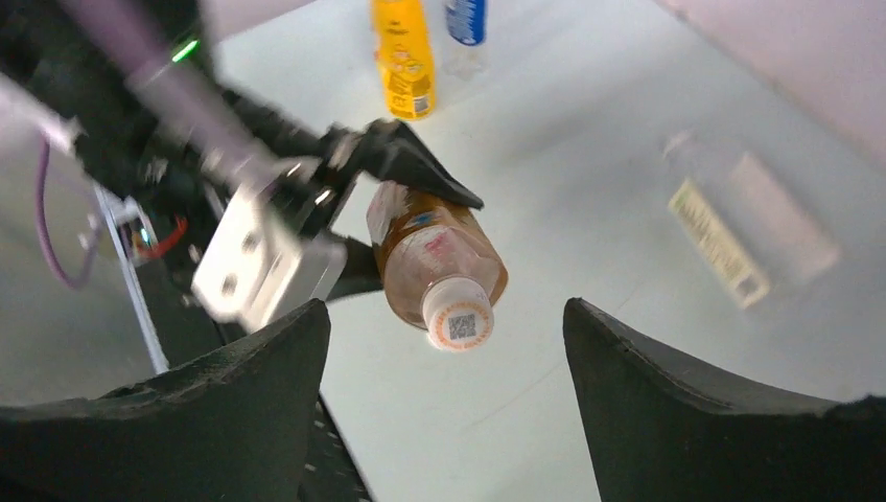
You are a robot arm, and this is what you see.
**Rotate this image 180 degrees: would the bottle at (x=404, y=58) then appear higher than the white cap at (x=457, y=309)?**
No.

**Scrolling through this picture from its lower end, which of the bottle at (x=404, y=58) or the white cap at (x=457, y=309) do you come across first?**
The white cap.

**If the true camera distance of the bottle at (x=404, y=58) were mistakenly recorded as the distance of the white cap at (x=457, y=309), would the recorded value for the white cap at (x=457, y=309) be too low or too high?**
Too high.

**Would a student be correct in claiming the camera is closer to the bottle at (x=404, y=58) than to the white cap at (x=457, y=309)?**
No.

